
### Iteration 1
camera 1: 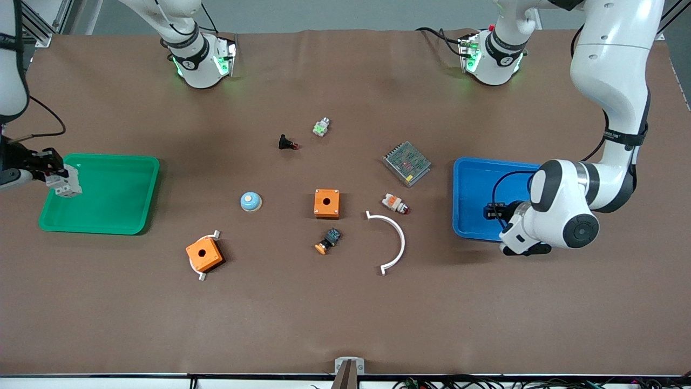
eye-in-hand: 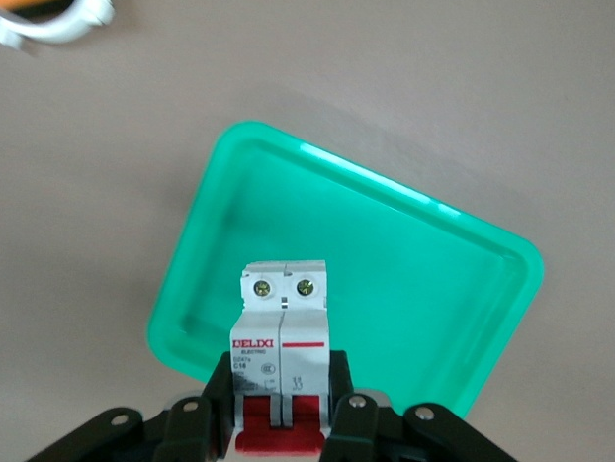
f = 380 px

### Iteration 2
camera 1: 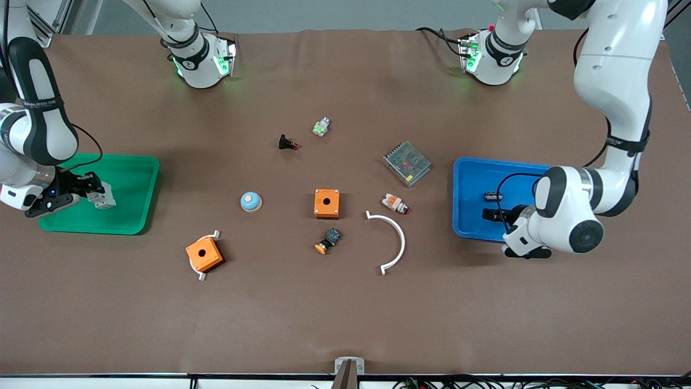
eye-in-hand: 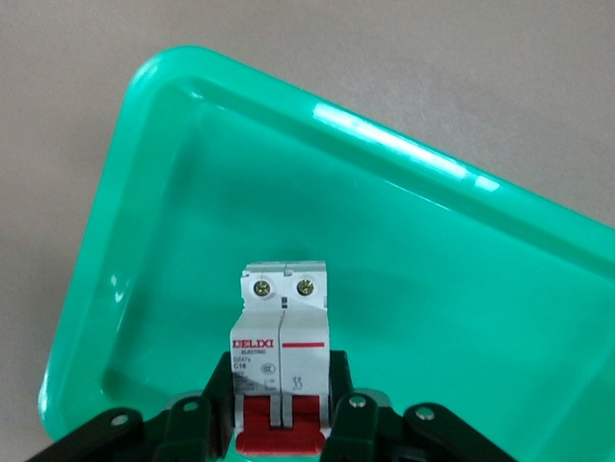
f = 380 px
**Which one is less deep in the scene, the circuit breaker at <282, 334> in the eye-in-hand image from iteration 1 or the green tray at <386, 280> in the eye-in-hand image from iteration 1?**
The circuit breaker

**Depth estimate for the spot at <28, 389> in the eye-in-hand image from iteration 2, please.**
273 mm

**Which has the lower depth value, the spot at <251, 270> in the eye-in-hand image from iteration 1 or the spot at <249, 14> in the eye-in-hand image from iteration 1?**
The spot at <251, 270> in the eye-in-hand image from iteration 1

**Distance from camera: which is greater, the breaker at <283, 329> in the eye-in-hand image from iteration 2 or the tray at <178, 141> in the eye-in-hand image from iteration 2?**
The tray

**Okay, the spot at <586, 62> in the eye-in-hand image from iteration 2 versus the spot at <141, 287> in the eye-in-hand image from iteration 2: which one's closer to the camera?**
The spot at <586, 62> in the eye-in-hand image from iteration 2

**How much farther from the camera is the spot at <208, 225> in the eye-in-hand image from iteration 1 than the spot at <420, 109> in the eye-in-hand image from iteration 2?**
165 mm

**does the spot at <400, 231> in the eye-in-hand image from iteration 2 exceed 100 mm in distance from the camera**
Yep

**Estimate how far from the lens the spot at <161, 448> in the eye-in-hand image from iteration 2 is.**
90 mm

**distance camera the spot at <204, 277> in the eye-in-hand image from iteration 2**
239 mm

